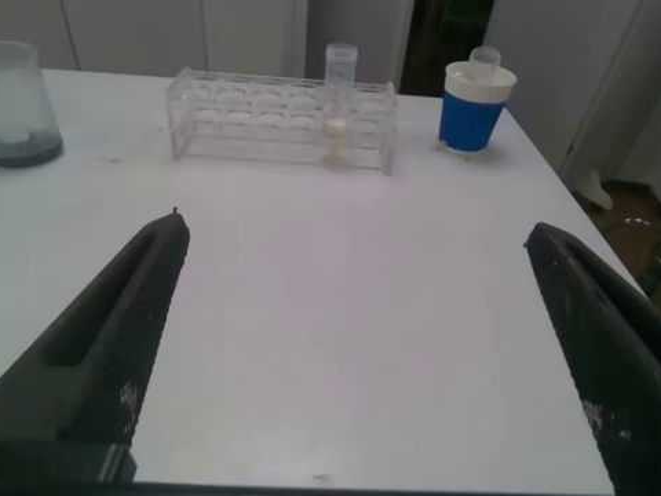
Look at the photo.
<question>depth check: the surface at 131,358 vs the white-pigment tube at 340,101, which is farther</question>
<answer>The white-pigment tube at 340,101.</answer>
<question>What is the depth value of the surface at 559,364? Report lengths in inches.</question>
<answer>Roughly 12.1 in.</answer>
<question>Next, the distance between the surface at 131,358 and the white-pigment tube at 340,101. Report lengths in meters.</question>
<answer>Roughly 0.422 m.</answer>
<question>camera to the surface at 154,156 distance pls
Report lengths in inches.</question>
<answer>Roughly 19.1 in.</answer>
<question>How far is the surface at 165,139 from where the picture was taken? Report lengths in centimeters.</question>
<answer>Roughly 51.5 cm.</answer>
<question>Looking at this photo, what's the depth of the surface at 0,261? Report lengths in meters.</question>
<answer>Roughly 0.343 m.</answer>
